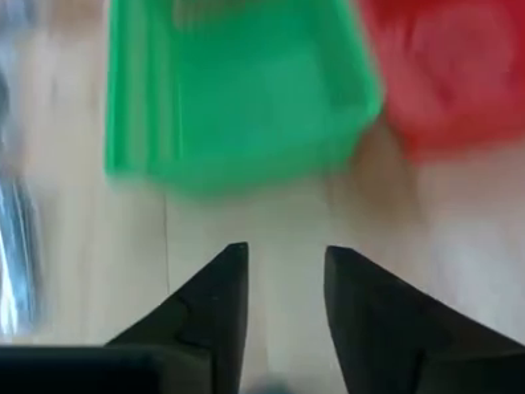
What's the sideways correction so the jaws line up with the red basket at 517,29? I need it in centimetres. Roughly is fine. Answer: right: 13 centimetres
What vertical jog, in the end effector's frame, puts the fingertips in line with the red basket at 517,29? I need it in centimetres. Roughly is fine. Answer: up: 5 centimetres
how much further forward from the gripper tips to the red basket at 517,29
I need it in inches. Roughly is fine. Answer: 5 inches
